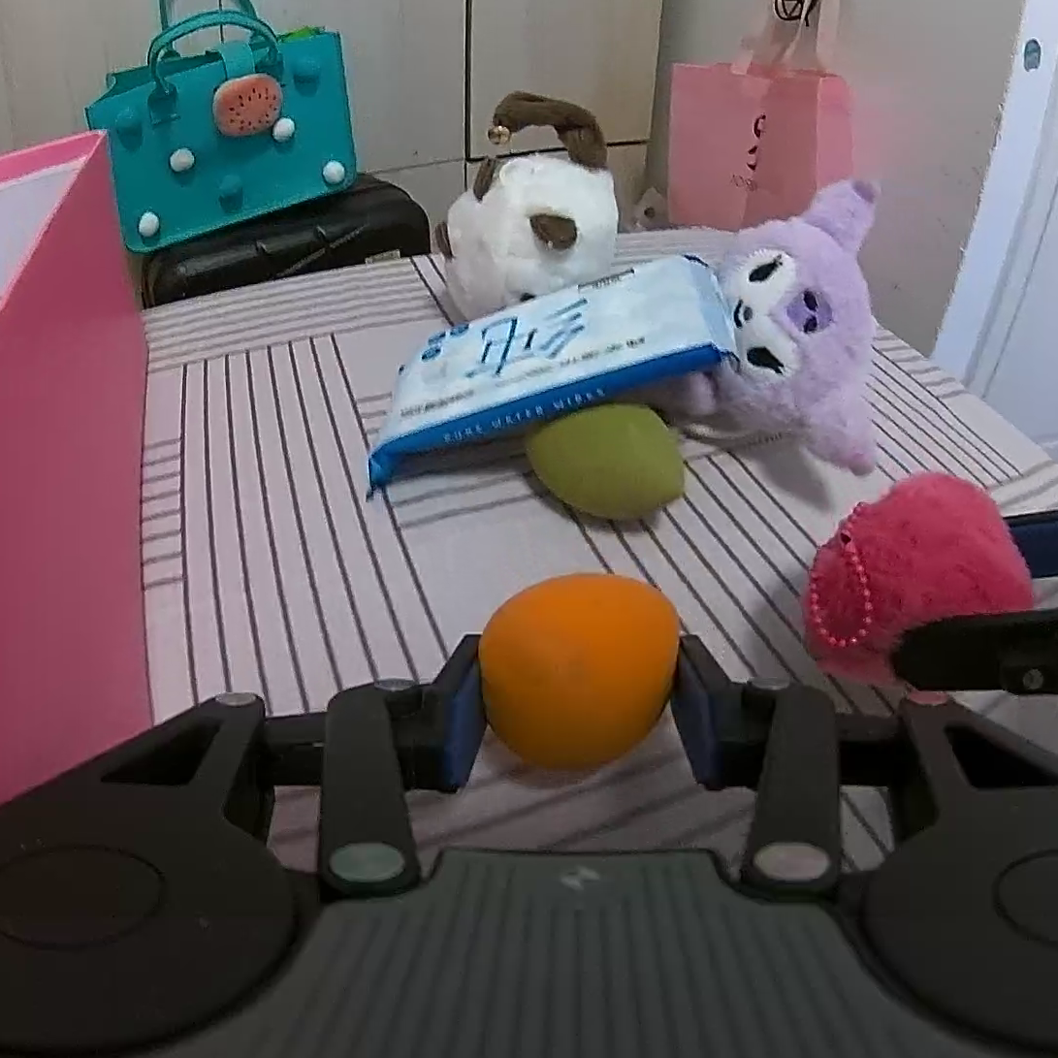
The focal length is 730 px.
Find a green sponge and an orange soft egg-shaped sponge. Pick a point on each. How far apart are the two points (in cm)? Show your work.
Green sponge: pixel (608, 462), depth ≈ 22.5 cm
Orange soft egg-shaped sponge: pixel (579, 666), depth ≈ 12.9 cm
Gap across the image ≈ 4.1 cm
Depth gap = 22.5 − 12.9 = 9.6 cm
Total distance = √(gap across the image² + depth gap²) = √(4.1² + 9.6²) = 10.4 cm
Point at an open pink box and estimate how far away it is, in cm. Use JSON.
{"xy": [16, 429], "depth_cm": 11.1}
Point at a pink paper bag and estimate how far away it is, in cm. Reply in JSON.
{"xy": [754, 137], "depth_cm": 86.4}
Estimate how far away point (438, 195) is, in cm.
104.4
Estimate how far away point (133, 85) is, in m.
0.626
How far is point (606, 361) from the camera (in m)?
0.220
